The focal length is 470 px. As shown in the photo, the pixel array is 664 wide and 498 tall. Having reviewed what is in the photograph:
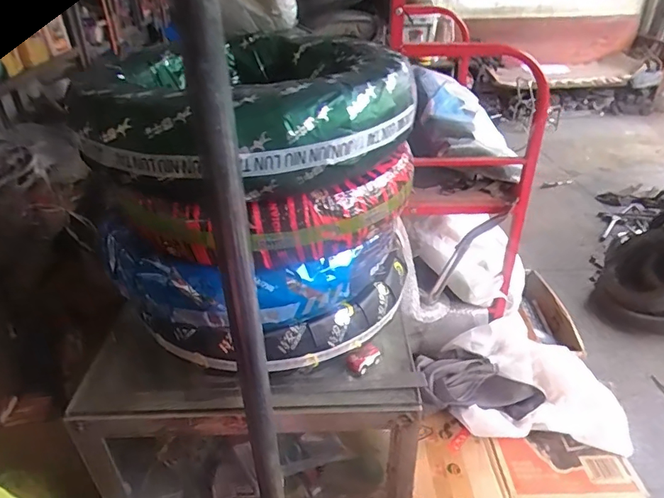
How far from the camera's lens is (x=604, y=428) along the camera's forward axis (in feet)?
3.31

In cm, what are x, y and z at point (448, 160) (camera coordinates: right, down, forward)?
(23.4, -17.7, 94.6)

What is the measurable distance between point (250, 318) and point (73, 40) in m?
1.83

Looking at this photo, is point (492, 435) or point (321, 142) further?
point (492, 435)

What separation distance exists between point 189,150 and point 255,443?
14.20 inches

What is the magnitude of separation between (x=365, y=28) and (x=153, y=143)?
0.59 m

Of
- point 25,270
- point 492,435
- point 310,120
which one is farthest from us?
point 25,270

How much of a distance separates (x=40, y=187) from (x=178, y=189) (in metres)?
1.29

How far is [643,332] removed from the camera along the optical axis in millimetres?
1904

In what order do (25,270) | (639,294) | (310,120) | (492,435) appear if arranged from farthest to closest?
(639,294) → (25,270) → (492,435) → (310,120)

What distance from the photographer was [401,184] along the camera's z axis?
564mm

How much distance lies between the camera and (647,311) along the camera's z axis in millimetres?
1874

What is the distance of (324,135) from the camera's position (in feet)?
1.44

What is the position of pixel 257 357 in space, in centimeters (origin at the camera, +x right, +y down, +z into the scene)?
(-8.1, 11.7, 51.0)

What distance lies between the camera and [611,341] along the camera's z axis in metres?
1.92

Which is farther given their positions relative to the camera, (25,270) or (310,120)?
(25,270)

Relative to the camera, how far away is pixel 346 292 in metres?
0.57

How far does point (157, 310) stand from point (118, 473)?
27.1cm

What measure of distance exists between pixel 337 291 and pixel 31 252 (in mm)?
1214

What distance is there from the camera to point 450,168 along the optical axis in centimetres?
95.6

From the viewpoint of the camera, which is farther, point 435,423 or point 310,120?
point 435,423

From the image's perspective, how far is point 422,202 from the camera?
0.99m

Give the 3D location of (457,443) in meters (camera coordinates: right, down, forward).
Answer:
(0.260, 0.402, 0.978)
